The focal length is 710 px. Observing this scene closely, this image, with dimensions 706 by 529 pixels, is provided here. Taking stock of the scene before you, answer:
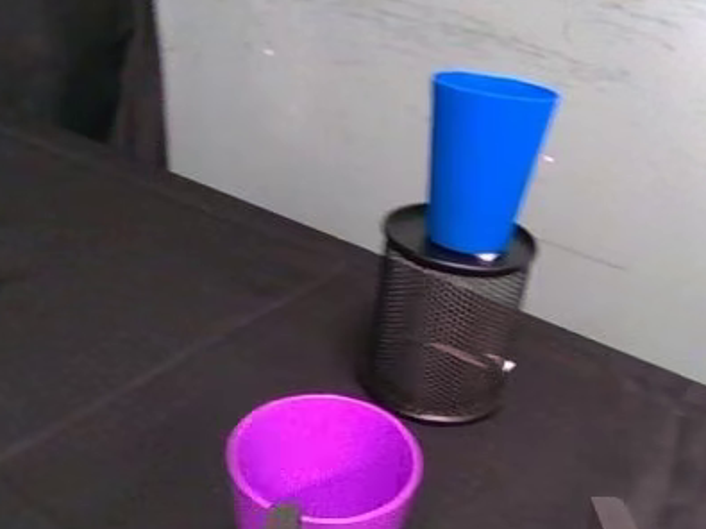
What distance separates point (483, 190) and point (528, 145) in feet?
0.10

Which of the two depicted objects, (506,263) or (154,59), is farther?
(154,59)

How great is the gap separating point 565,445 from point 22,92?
822 mm

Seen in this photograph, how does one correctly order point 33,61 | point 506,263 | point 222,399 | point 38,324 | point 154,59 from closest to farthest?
point 506,263 < point 222,399 < point 38,324 < point 33,61 < point 154,59

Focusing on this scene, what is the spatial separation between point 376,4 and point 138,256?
1.492 ft

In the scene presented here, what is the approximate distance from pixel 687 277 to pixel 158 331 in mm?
525

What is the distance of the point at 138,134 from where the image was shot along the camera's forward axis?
108.1cm

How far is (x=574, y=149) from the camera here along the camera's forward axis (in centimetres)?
72.5

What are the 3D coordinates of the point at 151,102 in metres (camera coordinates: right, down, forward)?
(-0.299, -0.240, 1.077)

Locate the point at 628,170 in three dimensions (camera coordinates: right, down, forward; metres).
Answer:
(0.277, -0.095, 0.698)

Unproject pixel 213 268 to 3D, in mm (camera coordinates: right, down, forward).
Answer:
(-101, 4, 521)

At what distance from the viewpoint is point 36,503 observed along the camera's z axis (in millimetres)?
303

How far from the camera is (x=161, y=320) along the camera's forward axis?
44.8cm

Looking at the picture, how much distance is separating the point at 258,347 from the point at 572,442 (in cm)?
19.3

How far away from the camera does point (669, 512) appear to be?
1.107ft

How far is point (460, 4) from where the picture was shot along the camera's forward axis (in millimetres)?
757

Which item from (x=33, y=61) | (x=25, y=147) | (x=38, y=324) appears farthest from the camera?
(x=33, y=61)

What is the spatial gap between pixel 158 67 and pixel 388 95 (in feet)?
1.32

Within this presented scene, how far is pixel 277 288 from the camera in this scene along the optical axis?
1.654ft

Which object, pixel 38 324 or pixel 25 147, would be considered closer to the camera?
pixel 38 324

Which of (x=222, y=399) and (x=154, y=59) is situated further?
(x=154, y=59)

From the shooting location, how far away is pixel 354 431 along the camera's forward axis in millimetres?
261

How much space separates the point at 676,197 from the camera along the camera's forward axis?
0.68m
